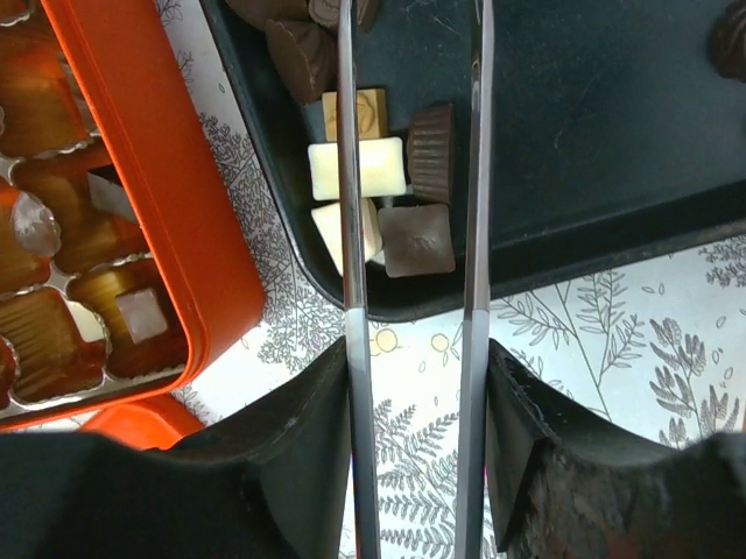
If the image were mistakenly rotated a full 360 degrees, which side of centre would the black tray at column 647, row 163 land on, left or right?
right
If a perception system reported the orange lid at column 146, row 424's side relative to the gripper in the camera view with left and right swapped by a bug, which side would it report, left or right?
right
If the black tray at column 647, row 163 were pushed directly away from the centre of the photo, which way would it move in the image, left or right?
right
